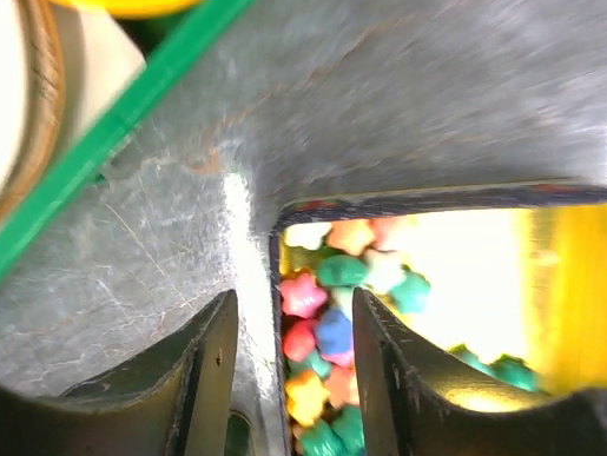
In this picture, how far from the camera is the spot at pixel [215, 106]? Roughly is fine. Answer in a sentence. In camera coordinates, the spot at pixel [215, 106] has a depth of 23cm.
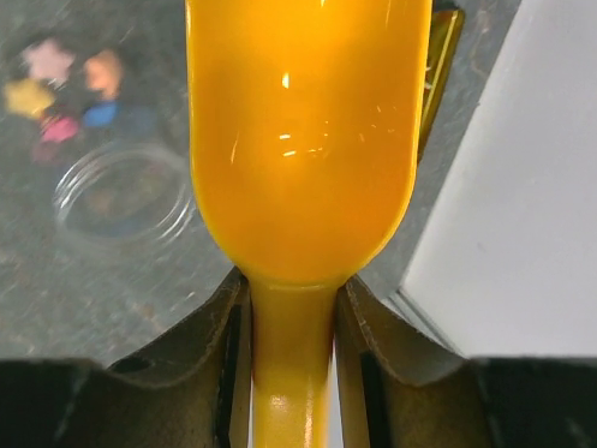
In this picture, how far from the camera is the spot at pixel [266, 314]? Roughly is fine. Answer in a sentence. In camera coordinates, the spot at pixel [266, 314] has a depth of 12cm.
